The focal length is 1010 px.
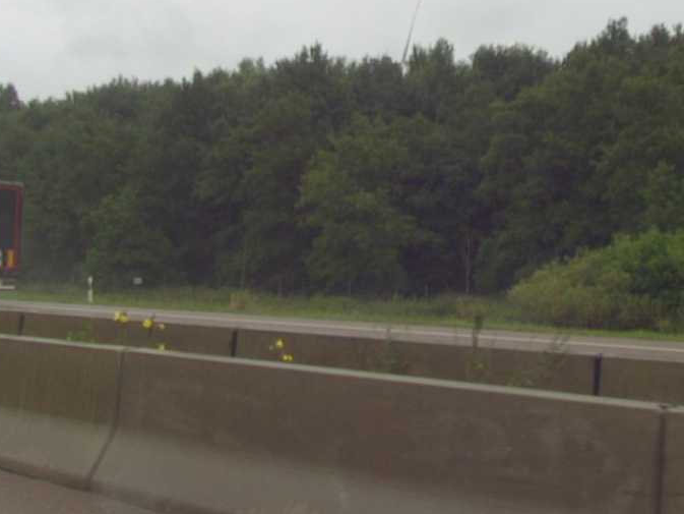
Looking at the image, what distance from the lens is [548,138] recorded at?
54.0 meters

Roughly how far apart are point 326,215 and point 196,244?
17674 millimetres

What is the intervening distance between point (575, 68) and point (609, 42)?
28.9ft

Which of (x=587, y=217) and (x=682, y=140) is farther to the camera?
(x=587, y=217)

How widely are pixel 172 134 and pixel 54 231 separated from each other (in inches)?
1701

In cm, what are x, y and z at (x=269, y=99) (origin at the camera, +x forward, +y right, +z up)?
(7366, -518, 1117)

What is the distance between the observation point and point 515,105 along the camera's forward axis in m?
58.5

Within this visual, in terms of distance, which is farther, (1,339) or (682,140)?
(682,140)

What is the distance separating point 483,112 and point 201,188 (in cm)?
2005

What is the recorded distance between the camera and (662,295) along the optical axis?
93.1 ft

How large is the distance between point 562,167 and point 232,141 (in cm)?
2665

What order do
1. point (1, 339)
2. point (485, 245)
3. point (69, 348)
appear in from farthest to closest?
point (485, 245) → point (1, 339) → point (69, 348)

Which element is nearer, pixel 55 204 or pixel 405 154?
pixel 55 204

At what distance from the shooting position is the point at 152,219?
239 feet

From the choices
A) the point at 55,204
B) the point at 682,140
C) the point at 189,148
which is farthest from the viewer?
the point at 189,148

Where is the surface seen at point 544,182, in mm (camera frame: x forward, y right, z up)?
(55007, 11094, 3943)

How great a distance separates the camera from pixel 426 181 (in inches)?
2445

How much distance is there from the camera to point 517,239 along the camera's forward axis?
5458cm

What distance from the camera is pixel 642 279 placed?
28.7 meters

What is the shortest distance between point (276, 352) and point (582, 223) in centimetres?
4739

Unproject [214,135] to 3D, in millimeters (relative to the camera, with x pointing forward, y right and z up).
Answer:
(72911, -9072, 8476)

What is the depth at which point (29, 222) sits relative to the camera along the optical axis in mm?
32738

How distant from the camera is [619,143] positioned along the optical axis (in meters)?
47.8
